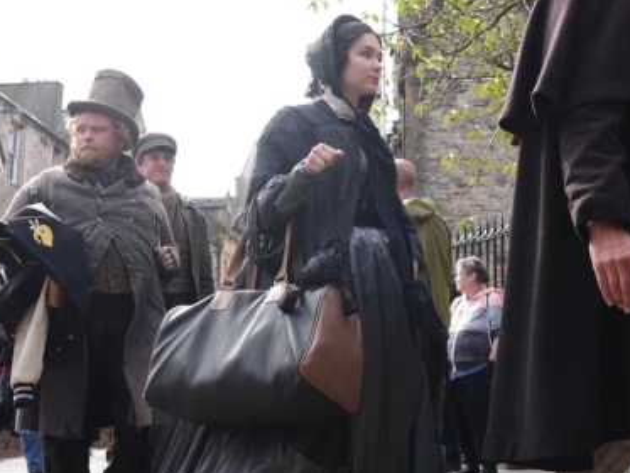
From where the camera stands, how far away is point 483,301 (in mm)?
8577

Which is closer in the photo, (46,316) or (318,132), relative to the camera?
(318,132)

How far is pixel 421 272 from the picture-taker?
144 inches

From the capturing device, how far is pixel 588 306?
2.57m

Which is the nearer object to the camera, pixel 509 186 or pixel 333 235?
pixel 333 235

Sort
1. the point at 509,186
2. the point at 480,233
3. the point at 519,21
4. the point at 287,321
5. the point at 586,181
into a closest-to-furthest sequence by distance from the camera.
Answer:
the point at 586,181, the point at 287,321, the point at 519,21, the point at 480,233, the point at 509,186

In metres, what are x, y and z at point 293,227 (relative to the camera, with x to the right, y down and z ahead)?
(-0.07, -0.03, 3.48)

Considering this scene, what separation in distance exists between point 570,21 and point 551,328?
0.83 metres

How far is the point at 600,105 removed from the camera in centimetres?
249

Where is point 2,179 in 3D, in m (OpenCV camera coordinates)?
(-11.28, -2.08, 38.31)

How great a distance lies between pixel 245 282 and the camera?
149 inches

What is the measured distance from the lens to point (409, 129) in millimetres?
27821

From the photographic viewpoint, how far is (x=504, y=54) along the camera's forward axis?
1099cm

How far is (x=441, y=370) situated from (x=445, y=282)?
12.8ft

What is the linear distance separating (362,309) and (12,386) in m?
1.67

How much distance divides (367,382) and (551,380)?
34.7 inches

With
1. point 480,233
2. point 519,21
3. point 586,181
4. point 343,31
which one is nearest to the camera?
point 586,181

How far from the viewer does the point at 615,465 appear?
2639 mm

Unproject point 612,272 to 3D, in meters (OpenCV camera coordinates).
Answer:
(0.73, 0.09, 2.38)

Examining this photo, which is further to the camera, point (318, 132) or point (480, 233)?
point (480, 233)

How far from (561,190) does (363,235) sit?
99 centimetres

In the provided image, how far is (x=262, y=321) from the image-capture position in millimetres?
3210

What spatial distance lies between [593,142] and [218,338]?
140cm
